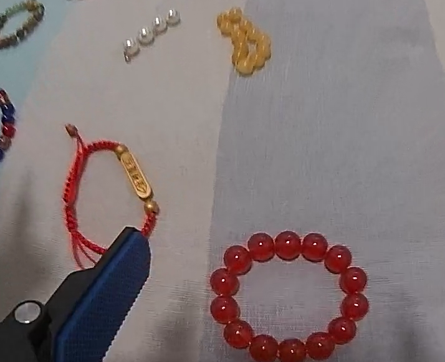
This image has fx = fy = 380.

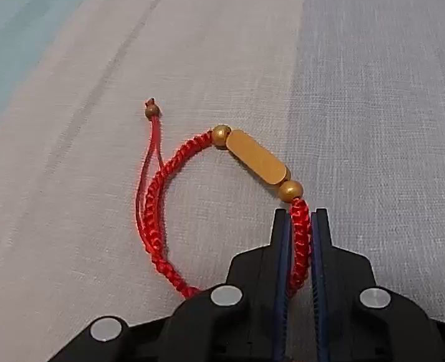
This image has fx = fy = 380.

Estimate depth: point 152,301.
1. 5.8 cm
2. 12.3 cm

2

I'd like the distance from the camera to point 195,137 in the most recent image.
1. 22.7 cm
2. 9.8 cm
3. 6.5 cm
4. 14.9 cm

4

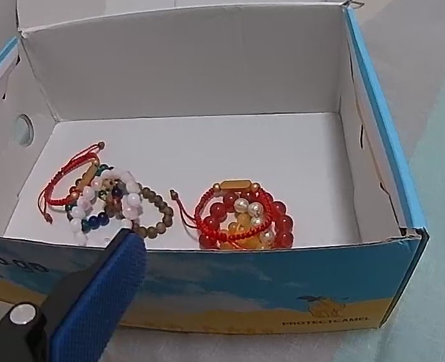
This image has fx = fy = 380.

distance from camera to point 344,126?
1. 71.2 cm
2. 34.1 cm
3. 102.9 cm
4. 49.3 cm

2

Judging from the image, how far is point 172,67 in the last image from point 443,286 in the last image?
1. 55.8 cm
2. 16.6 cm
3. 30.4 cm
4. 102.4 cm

3

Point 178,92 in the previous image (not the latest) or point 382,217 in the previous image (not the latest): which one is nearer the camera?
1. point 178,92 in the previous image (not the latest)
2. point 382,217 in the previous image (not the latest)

2

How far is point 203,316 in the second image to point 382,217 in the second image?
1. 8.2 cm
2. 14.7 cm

1

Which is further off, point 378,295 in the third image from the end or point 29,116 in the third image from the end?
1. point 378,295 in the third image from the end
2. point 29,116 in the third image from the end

2

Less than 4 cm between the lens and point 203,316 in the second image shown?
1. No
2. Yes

1

